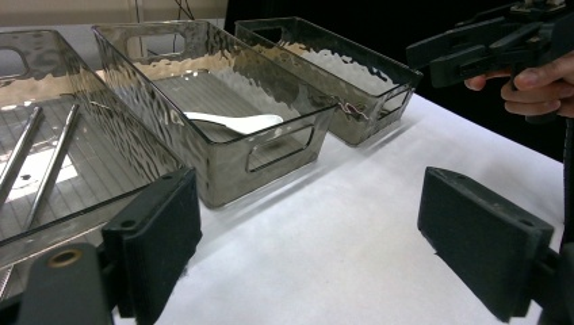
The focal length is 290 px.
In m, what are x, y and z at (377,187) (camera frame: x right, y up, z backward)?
(0.103, -0.028, -0.337)

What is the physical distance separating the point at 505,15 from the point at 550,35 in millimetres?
73

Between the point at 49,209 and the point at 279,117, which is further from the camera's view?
the point at 279,117

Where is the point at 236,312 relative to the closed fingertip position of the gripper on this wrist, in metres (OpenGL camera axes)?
(-0.045, -0.097, -0.090)

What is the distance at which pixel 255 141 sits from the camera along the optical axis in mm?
242

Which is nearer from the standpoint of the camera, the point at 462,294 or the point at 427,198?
the point at 427,198

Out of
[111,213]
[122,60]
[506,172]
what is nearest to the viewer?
[111,213]

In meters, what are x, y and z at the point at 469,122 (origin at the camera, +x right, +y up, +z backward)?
(0.329, 0.073, -0.527)

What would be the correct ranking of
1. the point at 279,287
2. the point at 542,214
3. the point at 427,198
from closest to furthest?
the point at 427,198 → the point at 279,287 → the point at 542,214

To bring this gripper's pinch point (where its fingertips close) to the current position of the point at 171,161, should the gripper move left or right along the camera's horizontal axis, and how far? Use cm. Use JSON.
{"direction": "left", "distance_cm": 9.1}

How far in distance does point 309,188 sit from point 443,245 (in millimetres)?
234

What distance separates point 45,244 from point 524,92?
384 mm

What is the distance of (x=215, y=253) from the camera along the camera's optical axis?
235mm

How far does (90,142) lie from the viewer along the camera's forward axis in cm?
29.7

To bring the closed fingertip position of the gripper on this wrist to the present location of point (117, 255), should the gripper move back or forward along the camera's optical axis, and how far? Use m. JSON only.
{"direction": "back", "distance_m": 0.050}

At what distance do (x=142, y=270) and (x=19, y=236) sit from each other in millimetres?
121

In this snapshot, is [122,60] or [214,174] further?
[122,60]

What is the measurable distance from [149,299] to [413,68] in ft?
1.051

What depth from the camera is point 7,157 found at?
263 millimetres

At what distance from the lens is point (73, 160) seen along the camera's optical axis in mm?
275

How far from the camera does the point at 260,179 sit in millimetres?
287

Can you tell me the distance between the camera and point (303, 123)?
10.97 inches

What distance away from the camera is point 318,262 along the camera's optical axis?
24.7 centimetres

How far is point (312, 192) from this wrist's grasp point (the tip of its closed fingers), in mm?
197

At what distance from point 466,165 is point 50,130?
0.509 meters

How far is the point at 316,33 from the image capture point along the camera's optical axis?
1.751ft

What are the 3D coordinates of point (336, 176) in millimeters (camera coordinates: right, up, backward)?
(57, -16, -337)
